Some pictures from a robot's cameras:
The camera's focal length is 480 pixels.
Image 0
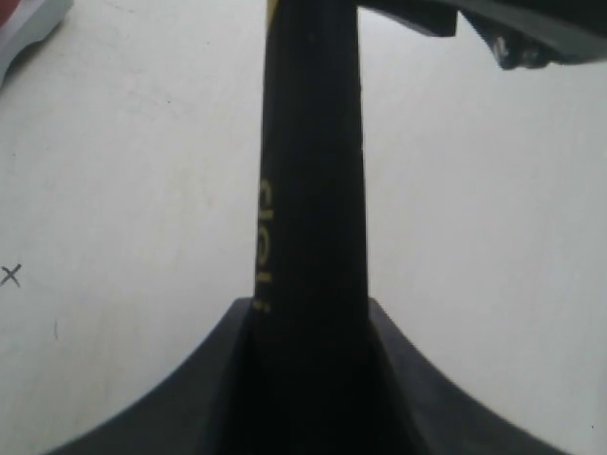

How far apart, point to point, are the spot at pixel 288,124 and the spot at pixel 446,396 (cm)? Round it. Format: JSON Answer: {"estimate_cm": 5}
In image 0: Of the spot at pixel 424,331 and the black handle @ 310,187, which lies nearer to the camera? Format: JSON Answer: {"estimate": "black handle @ 310,187"}
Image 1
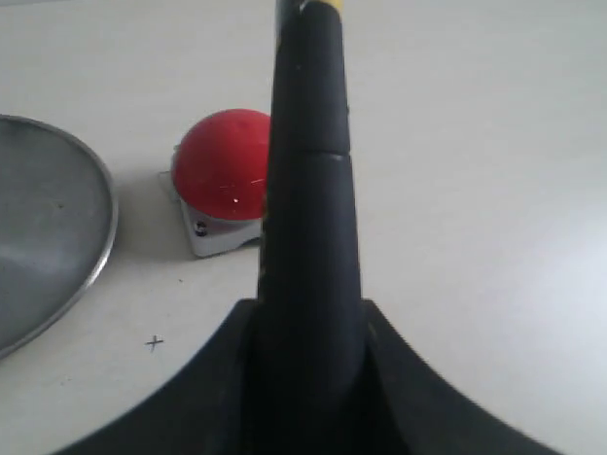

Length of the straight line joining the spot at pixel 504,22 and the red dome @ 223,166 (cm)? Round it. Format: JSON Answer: {"estimate_cm": 46}
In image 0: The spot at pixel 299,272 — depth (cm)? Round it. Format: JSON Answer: {"estimate_cm": 9}
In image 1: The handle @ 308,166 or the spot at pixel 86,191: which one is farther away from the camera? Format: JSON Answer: {"estimate": "spot at pixel 86,191"}
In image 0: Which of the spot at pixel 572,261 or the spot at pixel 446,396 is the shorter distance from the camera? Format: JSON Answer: {"estimate": "spot at pixel 446,396"}
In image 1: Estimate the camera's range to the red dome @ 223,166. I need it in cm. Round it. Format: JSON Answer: {"estimate_cm": 30}
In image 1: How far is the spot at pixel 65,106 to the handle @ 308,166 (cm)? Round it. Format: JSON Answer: {"estimate_cm": 37}
